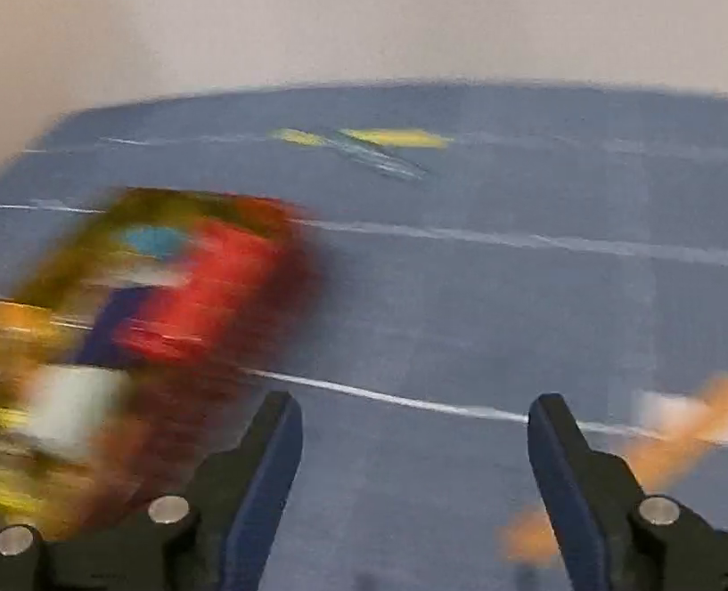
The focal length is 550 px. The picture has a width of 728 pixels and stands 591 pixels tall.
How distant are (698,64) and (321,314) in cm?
40.7

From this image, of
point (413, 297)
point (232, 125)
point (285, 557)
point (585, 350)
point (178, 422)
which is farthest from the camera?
point (232, 125)

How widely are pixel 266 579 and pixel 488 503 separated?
3.86 inches

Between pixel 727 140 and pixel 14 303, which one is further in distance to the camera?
pixel 727 140

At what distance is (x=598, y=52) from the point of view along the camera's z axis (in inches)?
17.26

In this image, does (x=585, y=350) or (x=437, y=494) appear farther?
(x=585, y=350)

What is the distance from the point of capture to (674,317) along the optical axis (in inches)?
10.06

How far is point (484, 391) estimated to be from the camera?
253 mm

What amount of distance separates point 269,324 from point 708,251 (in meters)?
0.261

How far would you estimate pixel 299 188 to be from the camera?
16.67 inches

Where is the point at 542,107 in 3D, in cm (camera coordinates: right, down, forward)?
(15.7, -16.7, 44.9)

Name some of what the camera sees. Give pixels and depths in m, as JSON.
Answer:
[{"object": "tray", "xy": [179, 397], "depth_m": 0.231}]

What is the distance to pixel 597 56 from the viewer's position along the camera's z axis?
441mm

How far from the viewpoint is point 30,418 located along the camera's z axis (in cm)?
24.9

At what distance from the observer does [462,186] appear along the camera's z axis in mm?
382

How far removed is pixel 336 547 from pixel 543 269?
0.626 ft

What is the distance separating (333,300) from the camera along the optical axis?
1.056 feet

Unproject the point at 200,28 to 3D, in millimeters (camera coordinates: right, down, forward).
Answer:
(-202, -313, 578)
